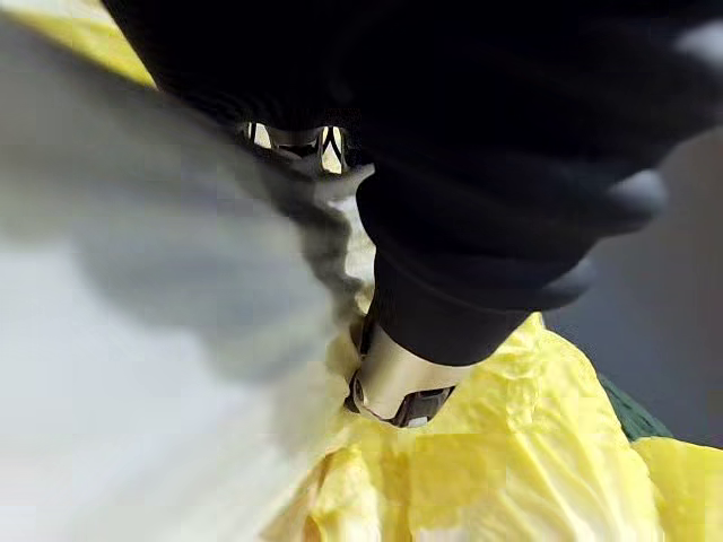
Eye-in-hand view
**Which one is farther, camera-wise: pixel [482, 194] or pixel [62, 136]?**
Pixel [62, 136]

**Which is nearer in depth, pixel [687, 50] or pixel [2, 86]?**
Pixel [687, 50]

**the depth at pixel [475, 296]?**
About 6.2 centimeters

**How far apart are pixel [482, 194] and pixel [475, 296] in real space, point to point?**
About 1.9 centimeters

